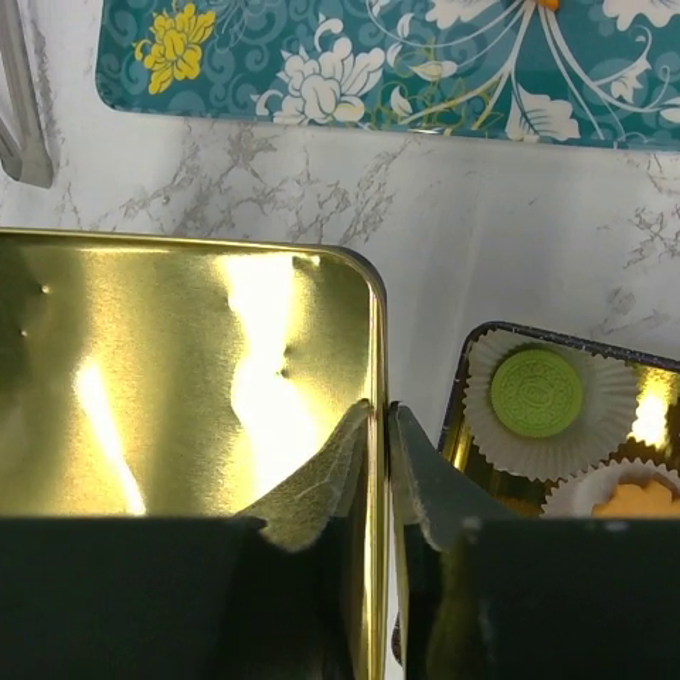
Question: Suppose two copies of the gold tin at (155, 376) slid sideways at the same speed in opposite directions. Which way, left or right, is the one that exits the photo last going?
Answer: Right

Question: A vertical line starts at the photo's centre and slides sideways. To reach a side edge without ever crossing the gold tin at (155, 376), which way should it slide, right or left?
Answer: Right

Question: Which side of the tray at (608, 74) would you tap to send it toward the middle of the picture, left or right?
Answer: Right

